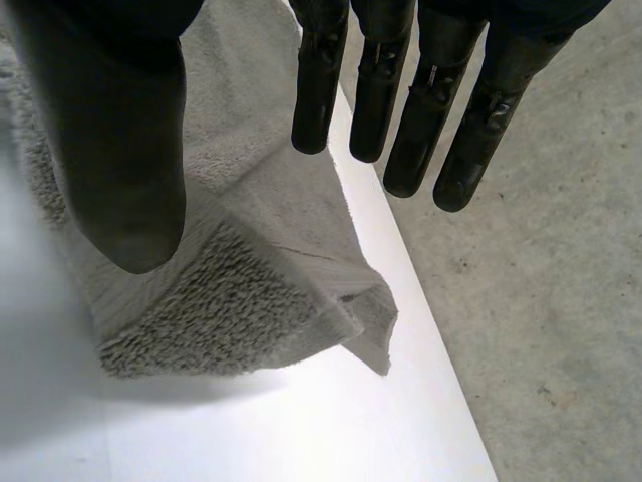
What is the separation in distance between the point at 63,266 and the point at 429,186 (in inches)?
22.84

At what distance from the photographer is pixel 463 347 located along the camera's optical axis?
60.4 centimetres

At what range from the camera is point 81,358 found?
0.164 meters

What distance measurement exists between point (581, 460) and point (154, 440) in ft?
1.892

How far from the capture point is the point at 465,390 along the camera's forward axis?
0.596 m

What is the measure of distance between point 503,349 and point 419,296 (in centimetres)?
14.0

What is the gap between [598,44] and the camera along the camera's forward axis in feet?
1.814

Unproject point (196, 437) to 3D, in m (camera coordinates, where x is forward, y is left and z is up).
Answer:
(0.190, 0.059, -0.097)

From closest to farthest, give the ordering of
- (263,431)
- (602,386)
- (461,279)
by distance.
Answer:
(263,431) → (602,386) → (461,279)

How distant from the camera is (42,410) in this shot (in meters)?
0.145

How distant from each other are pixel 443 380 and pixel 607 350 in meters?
0.213

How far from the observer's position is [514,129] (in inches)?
23.61

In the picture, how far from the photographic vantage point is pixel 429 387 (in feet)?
1.579

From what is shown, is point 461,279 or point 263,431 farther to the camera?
point 461,279

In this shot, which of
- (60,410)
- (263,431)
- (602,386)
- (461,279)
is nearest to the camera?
(60,410)

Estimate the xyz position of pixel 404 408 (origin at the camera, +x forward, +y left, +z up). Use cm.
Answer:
(39.7, -8.8, -17.2)

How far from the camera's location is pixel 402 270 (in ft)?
1.949

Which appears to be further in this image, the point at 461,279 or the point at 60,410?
the point at 461,279

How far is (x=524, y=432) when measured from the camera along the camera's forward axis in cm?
55.1

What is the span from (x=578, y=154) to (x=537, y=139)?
0.193 ft

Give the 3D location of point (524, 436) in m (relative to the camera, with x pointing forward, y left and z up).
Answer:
(0.551, -0.291, -0.279)

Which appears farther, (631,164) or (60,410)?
(631,164)

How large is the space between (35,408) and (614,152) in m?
0.661
